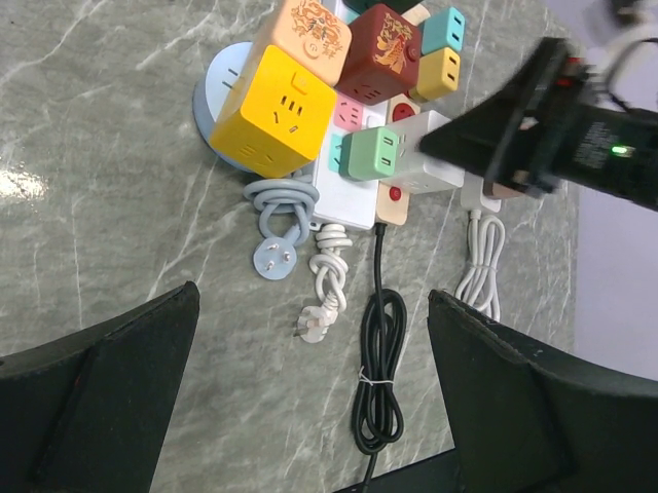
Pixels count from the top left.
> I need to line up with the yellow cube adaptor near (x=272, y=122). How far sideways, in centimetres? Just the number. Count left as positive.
3.0
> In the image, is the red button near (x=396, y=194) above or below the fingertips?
above
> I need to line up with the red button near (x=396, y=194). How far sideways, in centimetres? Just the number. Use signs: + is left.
-7.4
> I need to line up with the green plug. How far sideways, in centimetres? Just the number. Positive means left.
-3.8
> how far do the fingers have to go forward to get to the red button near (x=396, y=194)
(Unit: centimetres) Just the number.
22.7
